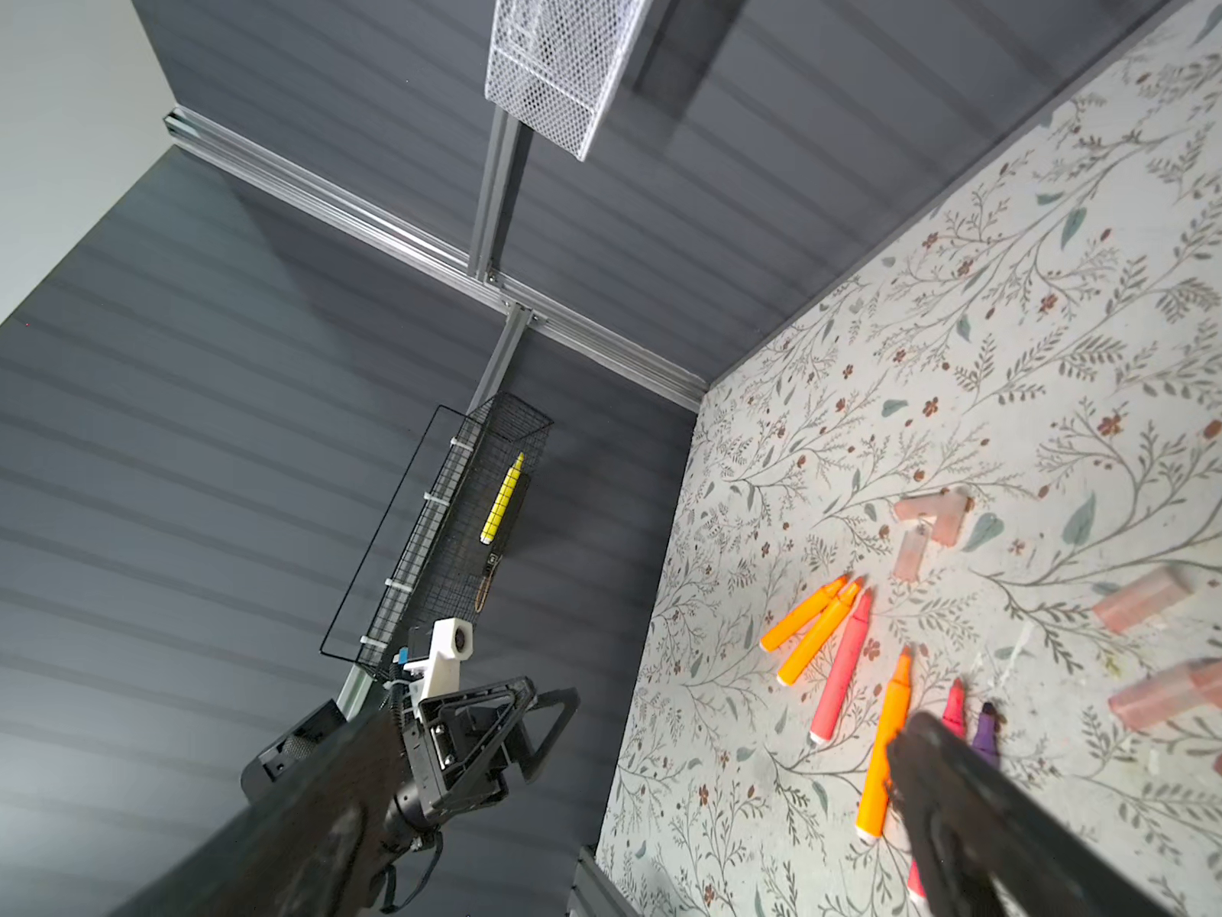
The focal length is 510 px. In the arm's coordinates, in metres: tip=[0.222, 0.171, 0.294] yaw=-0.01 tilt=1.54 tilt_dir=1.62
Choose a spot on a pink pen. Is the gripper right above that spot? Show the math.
Pink pen: at (822, 727)
Where the gripper would land: right of the image
Error right in the image ≈ -0.192 m
Error up in the image ≈ 0.188 m
Image right, in the arm's axes = (cos(yaw), sin(yaw)) = (cos(-0.01), sin(-0.01)) = (1.000, -0.010)
Image up, in the arm's axes = (-sin(yaw), cos(yaw)) = (0.010, 1.000)
Move = error right × image right + error up × image up = -0.192 × (1.000, -0.010) + 0.188 × (0.010, 1.000) = (-0.190, 0.190) m
Target = tip + move = (0.222, 0.171) + (-0.190, 0.190) = (0.032, 0.361) m
Distance to move = √((-0.190)² + 0.190²) = 0.269 m
Lined up (within 0.02 m)? 0.269 ≥ 0.02, so no
